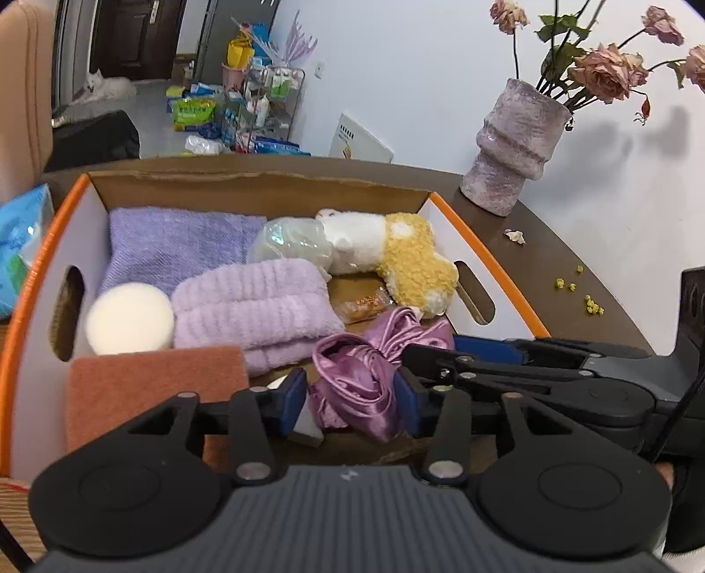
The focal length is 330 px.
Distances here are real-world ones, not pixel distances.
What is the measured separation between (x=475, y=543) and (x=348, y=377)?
12.1 centimetres

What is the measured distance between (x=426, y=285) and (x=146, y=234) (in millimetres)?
216

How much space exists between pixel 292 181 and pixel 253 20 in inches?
105.29

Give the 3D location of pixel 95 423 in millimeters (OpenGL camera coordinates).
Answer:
(-114, -57, -104)

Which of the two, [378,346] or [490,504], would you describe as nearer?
[490,504]

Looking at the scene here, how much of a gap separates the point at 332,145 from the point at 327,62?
0.49 metres

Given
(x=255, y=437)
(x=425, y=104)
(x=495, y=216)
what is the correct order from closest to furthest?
(x=255, y=437), (x=495, y=216), (x=425, y=104)

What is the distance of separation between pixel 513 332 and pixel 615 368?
105 millimetres

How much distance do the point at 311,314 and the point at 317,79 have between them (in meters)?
1.69

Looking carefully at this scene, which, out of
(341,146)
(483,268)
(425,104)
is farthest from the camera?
(341,146)

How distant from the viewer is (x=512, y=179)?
49.0 centimetres

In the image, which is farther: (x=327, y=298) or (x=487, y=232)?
(x=487, y=232)

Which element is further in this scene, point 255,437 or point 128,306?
point 128,306

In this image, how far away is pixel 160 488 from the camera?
47mm

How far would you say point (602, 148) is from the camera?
1.584ft

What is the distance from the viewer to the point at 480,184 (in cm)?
52.1

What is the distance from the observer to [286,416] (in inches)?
3.88

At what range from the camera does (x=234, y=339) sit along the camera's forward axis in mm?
174

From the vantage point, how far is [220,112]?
201.4 cm

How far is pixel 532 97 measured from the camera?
387 millimetres

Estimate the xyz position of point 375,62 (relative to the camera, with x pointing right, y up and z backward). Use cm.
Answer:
(9.2, 91.8, -106.8)

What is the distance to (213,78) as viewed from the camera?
82.85 inches

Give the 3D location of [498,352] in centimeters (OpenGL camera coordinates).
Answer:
(9.0, -3.6, -18.7)
